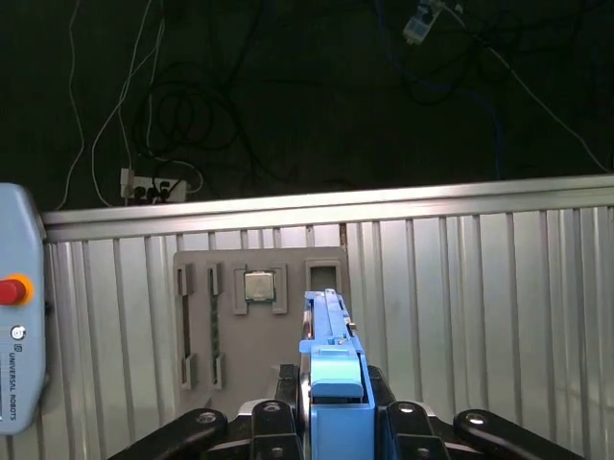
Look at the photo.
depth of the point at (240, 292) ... 44.7 centimetres.
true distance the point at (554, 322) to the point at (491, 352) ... 8.4 centimetres.
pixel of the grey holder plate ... (197, 317)
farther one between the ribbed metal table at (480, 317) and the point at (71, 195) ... The point at (71, 195).
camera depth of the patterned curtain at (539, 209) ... Patterned curtain not found.
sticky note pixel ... Not in the image.
